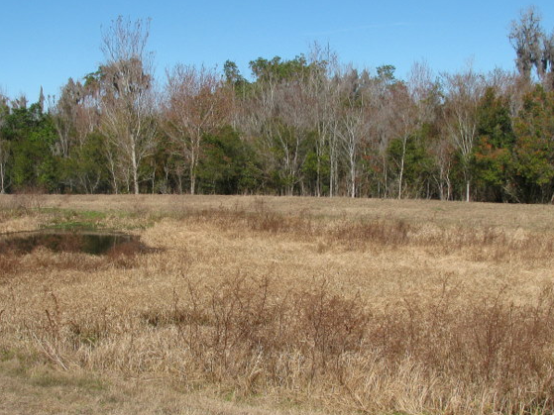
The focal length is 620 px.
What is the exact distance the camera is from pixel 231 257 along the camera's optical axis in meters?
17.5

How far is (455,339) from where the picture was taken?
8.17 metres

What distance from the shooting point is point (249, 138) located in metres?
48.6

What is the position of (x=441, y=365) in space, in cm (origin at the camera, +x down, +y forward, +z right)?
(192, 747, 199)

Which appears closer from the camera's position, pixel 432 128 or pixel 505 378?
pixel 505 378

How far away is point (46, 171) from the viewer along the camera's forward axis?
153 feet

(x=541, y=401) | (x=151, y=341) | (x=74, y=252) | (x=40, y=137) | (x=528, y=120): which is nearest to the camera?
(x=541, y=401)

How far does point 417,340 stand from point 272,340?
1.97m

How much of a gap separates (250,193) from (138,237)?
75.4 ft

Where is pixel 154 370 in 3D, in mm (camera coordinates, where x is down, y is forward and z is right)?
(2006, 7430, -1509)

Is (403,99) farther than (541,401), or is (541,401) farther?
(403,99)

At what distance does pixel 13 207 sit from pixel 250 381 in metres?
26.1

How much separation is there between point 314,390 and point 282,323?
2.46 metres

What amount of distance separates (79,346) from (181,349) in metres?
1.58

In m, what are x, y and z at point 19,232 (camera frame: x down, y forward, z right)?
(1.02, 24.94, -10.63)

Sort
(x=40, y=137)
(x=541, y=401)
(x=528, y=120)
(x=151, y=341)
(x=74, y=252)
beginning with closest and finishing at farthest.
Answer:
1. (x=541, y=401)
2. (x=151, y=341)
3. (x=74, y=252)
4. (x=528, y=120)
5. (x=40, y=137)

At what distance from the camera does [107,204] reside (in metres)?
32.9

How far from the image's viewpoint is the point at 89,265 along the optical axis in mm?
16067

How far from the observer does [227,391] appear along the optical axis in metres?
6.91

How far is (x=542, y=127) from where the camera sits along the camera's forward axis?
39915 mm

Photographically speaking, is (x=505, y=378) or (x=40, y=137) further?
(x=40, y=137)

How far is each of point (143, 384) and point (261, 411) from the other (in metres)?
1.61

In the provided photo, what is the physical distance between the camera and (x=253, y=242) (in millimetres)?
20892
